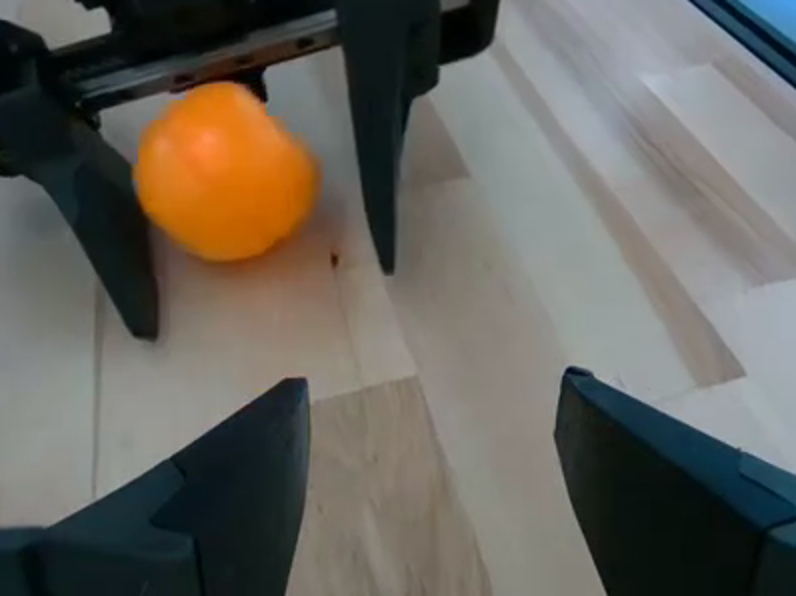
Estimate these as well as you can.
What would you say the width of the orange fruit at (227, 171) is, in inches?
Roughly 1.9 in.

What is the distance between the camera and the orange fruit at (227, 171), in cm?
Roughly 18.0 cm.

